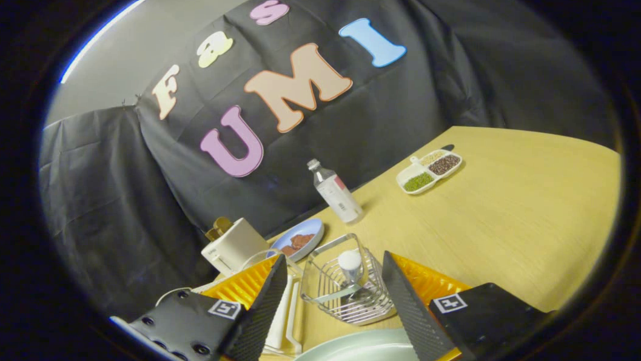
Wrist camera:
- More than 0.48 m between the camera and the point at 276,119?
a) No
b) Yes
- b
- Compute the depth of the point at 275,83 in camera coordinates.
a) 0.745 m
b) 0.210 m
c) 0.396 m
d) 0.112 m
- a
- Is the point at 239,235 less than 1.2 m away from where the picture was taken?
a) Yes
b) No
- a
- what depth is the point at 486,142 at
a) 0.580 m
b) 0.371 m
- b
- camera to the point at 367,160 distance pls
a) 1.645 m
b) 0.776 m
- b
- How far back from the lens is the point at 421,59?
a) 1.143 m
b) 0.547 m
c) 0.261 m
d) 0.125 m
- b
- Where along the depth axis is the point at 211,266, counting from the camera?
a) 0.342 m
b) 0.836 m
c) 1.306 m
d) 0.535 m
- b
